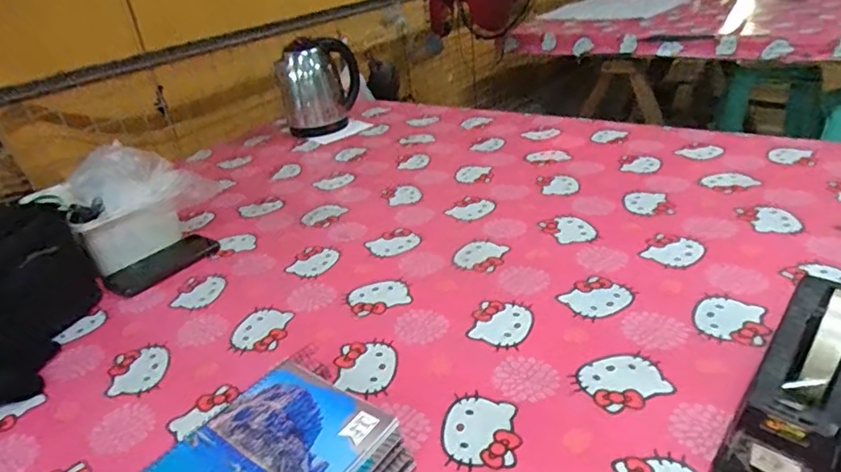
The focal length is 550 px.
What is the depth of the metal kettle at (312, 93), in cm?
139.5
